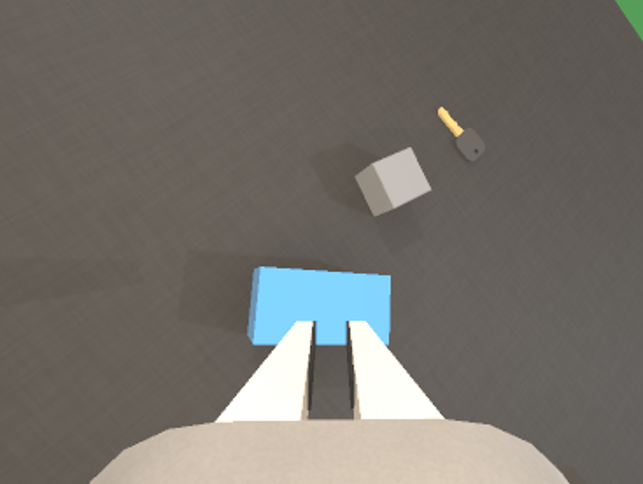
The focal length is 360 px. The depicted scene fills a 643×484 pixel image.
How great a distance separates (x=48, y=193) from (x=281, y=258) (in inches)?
4.66

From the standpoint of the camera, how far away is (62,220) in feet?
0.594

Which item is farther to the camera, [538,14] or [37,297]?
[538,14]

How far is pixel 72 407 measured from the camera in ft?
0.577

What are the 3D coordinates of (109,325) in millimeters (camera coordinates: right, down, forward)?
(-102, 39, 183)

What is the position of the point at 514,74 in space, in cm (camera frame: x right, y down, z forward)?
(16.0, -14.0, 27.7)

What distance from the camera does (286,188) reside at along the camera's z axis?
21.4cm

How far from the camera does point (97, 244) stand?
184 millimetres

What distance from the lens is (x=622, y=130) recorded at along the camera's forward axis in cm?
30.7

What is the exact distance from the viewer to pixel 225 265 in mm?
200

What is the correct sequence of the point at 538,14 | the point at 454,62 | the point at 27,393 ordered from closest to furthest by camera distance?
the point at 27,393, the point at 454,62, the point at 538,14

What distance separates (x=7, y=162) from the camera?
0.581 ft

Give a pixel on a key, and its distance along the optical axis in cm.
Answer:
[463, 139], 25.0 cm

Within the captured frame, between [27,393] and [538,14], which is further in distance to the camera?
[538,14]

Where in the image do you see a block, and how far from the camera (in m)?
(317, 304), 0.180 m

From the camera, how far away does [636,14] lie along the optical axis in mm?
1406

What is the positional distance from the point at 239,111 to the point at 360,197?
0.090 meters

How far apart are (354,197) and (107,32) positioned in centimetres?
16.7

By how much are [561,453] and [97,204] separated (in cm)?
33.0
